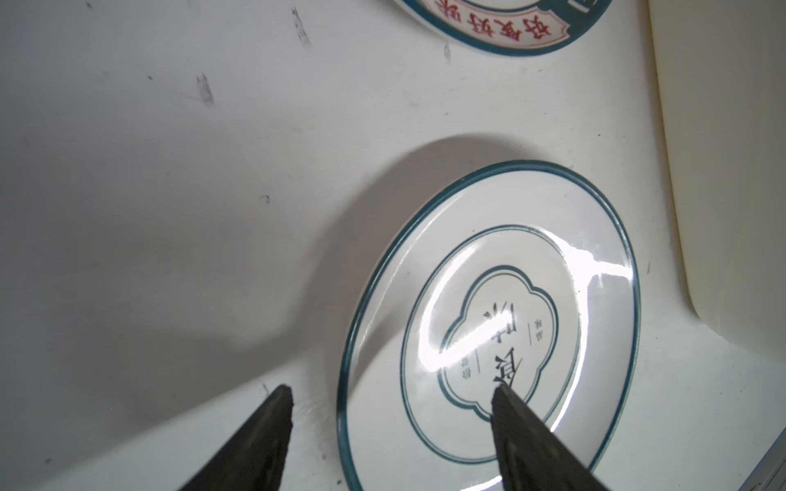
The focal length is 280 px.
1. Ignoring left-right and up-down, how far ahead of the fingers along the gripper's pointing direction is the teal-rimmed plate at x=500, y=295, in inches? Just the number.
2
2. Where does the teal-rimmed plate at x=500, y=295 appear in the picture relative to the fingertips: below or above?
above
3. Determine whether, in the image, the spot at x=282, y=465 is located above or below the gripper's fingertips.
below
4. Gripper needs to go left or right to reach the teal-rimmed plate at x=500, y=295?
right
